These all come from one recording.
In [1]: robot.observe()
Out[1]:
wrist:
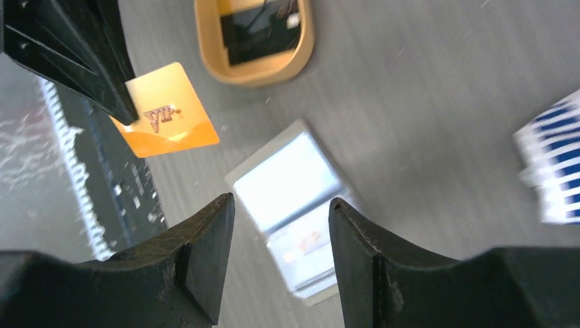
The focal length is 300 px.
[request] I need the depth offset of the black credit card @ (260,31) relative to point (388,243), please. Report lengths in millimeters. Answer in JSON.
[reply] {"estimate_mm": 206}
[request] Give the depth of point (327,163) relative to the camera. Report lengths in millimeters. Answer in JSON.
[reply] {"estimate_mm": 276}
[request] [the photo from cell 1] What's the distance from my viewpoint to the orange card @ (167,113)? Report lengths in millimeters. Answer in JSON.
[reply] {"estimate_mm": 193}
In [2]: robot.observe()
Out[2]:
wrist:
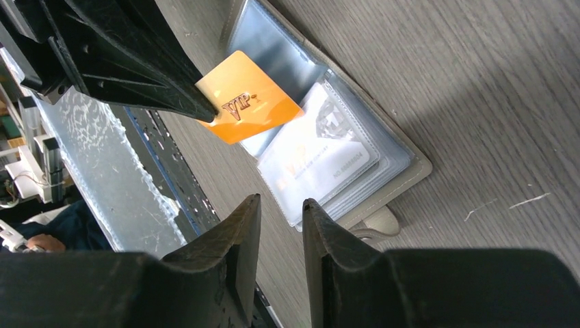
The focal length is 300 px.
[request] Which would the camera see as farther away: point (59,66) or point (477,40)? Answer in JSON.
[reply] {"estimate": "point (59,66)"}
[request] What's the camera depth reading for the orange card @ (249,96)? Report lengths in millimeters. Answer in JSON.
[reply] {"estimate_mm": 182}
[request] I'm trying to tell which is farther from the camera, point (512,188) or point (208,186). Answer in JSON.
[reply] {"estimate": "point (208,186)"}
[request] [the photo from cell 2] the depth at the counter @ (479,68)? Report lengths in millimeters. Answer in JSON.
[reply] {"estimate_mm": 127}
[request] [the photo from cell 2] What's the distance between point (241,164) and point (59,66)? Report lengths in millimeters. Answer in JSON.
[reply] {"estimate_mm": 143}
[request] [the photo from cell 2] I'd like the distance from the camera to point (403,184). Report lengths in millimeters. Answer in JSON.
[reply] {"estimate_mm": 165}
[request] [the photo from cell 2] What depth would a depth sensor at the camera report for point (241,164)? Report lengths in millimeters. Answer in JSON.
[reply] {"estimate_mm": 265}
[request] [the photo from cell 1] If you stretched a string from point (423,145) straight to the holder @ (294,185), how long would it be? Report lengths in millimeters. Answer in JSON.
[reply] {"estimate_mm": 121}
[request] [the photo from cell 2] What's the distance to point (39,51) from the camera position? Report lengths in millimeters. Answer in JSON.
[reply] {"estimate_mm": 163}
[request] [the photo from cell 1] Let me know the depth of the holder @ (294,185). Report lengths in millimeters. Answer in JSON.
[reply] {"estimate_mm": 285}
